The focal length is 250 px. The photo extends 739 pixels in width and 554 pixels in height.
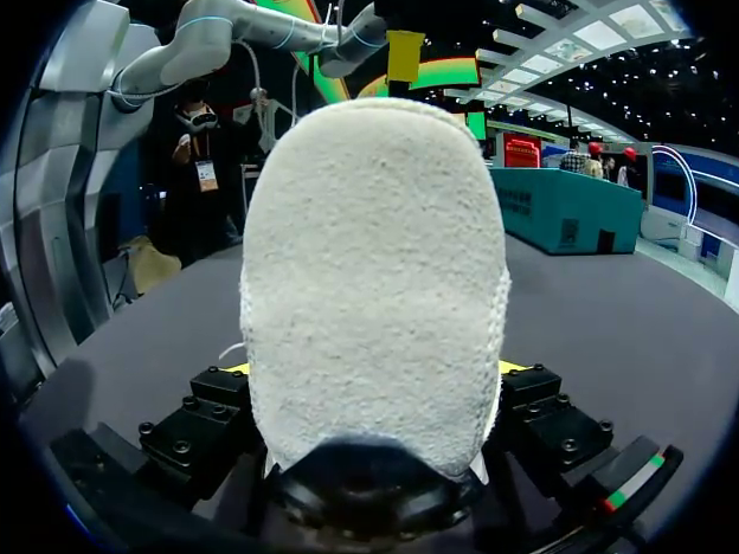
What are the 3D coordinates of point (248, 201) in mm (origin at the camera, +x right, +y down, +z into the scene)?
(-1034, -627, 1891)

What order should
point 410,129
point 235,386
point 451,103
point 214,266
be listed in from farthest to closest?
point 451,103
point 214,266
point 235,386
point 410,129

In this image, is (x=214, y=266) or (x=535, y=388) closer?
(x=535, y=388)

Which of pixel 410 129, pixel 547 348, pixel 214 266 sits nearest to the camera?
pixel 410 129

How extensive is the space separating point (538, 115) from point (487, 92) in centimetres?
185.4

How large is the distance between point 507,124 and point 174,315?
837.6 cm

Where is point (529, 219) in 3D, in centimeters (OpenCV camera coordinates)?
(29.3, -10.3, 38.4)

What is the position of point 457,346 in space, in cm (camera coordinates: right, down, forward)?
(1.9, 1.5, 5.0)

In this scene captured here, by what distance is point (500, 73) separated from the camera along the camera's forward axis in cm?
458.2

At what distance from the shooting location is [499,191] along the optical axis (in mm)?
494

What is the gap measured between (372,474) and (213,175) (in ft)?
4.522

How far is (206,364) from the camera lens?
0.147 m

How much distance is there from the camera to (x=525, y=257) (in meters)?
0.330

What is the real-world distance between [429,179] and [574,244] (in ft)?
1.416

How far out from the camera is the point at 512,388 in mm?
66

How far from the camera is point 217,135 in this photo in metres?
0.970

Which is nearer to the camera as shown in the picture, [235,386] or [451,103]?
[235,386]

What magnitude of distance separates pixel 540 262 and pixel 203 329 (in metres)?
0.424

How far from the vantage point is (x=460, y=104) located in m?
5.850

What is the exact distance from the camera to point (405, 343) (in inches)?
1.94

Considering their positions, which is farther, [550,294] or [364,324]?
[550,294]

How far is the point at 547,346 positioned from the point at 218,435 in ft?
0.654

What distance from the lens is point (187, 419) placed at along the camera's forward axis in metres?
0.050
